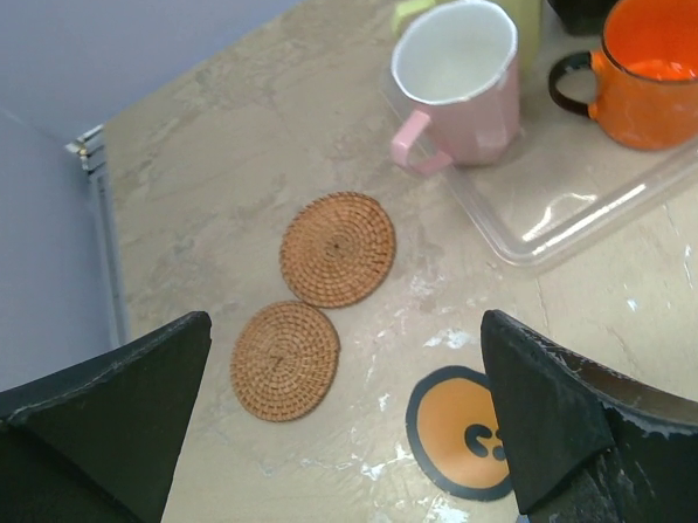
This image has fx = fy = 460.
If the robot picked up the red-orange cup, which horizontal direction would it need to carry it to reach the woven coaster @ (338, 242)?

left

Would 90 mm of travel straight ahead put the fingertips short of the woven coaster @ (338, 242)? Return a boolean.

true

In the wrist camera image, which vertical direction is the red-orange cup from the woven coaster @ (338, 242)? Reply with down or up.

up

